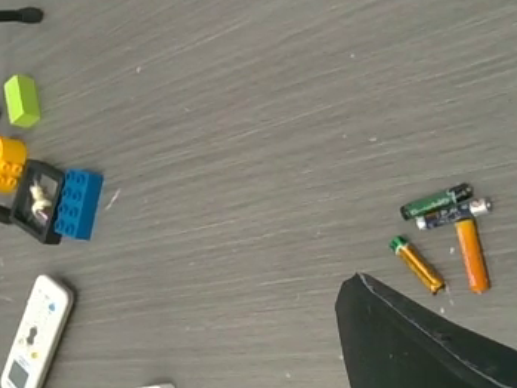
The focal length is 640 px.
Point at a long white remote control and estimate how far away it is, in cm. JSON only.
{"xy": [49, 307], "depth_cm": 61.5}
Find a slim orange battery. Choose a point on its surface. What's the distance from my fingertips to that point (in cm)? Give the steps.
Where the fingertips would meet: pixel (159, 279), depth ≈ 14.9 cm
Slim orange battery: pixel (467, 230), depth ≈ 38.3 cm
Ahead = object depth - fingertip depth = 38.3 - 14.9 = 23.4 cm
Right of the fingertips ≈ 18.0 cm
Down from the fingertips ≈ -0.3 cm
Total distance = sqrt(ahead^2 + right^2 + down^2) = sqrt(23.4^2 + 18.0^2 + (-0.3)^2) = 29.5 cm
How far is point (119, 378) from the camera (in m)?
0.57
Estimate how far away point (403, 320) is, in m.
0.11
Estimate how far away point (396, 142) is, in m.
0.43
